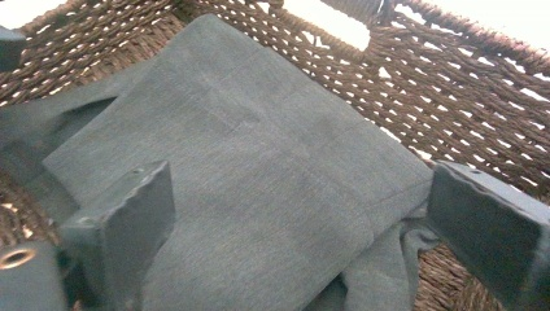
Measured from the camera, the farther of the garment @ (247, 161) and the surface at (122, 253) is the garment @ (247, 161).
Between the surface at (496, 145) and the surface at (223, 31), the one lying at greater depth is the surface at (223, 31).
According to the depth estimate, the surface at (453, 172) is 79 millimetres from the camera.
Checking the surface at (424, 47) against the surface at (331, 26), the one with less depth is the surface at (424, 47).
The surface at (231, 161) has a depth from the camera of 191 millimetres.
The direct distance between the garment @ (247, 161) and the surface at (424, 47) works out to 133 millimetres.
